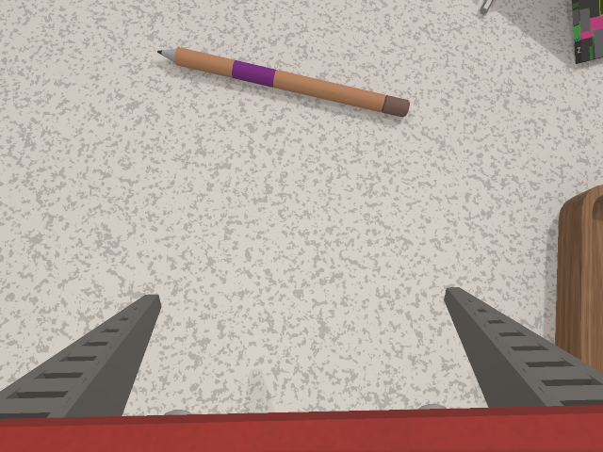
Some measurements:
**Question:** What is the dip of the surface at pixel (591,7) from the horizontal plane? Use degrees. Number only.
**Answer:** 28

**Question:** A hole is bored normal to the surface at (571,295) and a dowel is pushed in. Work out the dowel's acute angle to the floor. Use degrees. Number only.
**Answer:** 0

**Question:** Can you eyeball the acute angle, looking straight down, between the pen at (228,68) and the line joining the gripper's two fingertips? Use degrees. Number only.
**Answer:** 14

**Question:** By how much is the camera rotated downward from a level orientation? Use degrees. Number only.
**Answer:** 73

